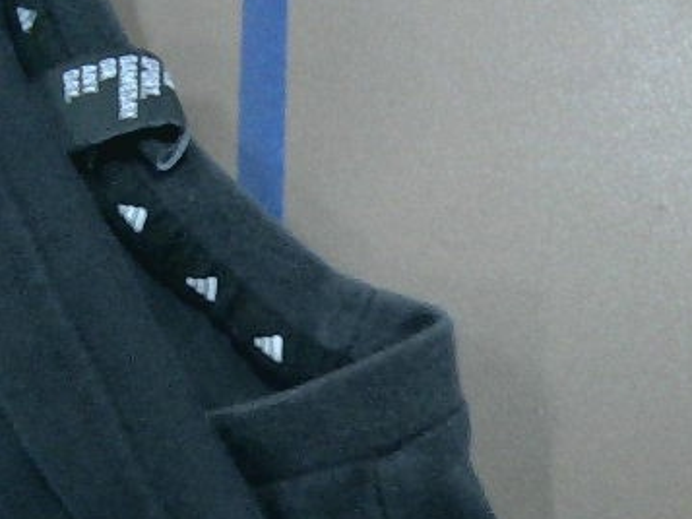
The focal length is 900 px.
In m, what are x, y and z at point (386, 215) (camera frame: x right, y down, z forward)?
(0.008, -0.009, 0.179)

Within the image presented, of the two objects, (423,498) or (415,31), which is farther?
(415,31)

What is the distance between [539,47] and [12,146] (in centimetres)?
10.7

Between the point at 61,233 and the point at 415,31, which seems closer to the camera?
the point at 61,233

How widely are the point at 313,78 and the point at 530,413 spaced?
0.082 metres

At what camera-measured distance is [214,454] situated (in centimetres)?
15.4

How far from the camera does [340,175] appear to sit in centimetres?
18.3

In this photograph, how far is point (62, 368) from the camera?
0.158 m

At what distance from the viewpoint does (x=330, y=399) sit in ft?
0.507

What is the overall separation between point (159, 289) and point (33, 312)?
2.5 centimetres

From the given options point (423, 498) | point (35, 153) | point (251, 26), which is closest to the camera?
point (423, 498)

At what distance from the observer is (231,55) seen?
19.5 centimetres

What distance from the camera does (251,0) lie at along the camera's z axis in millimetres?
198

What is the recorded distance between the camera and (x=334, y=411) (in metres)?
0.155

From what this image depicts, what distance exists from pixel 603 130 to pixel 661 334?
0.139 feet

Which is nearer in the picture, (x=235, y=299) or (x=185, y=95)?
(x=235, y=299)

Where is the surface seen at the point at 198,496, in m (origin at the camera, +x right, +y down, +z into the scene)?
(-0.025, 0.040, 0.150)

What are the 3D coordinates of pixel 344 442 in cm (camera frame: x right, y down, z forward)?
(0.0, 3.2, 15.4)

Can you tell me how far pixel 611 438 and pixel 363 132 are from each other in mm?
78

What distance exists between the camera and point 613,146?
0.178 m

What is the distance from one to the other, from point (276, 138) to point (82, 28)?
0.161ft

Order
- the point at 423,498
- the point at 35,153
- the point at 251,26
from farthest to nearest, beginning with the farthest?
the point at 251,26 → the point at 35,153 → the point at 423,498

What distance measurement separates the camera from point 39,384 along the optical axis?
15.9 centimetres
